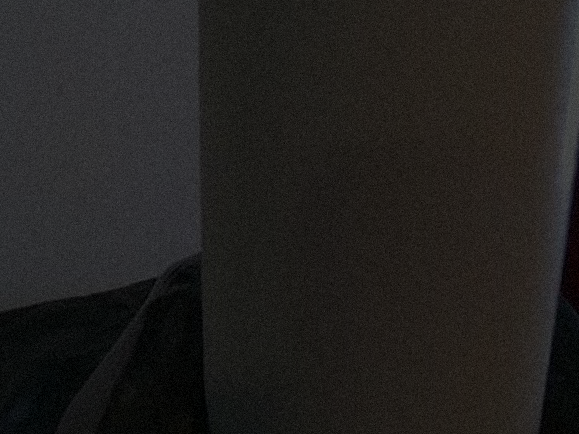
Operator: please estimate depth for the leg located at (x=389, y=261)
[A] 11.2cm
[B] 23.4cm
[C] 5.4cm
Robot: C
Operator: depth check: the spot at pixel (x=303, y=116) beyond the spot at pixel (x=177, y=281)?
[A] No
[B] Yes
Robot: A
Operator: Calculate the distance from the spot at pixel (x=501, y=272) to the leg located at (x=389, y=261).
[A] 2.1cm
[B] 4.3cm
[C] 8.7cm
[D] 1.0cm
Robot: D
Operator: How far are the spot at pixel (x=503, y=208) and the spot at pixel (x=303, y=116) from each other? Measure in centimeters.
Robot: 1.9cm.
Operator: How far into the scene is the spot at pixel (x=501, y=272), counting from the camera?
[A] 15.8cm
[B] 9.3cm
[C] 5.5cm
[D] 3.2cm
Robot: C
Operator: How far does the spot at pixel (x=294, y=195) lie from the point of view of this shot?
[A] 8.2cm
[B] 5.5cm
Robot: B
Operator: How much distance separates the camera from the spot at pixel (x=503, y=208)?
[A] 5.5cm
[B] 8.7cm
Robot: A
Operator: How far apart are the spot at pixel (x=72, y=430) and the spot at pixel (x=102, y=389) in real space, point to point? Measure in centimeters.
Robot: 0.5cm.
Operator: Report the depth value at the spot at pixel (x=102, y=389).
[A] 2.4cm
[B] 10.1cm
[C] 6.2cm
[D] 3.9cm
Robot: C
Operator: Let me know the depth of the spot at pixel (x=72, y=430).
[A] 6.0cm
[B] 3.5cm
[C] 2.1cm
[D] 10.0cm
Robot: A
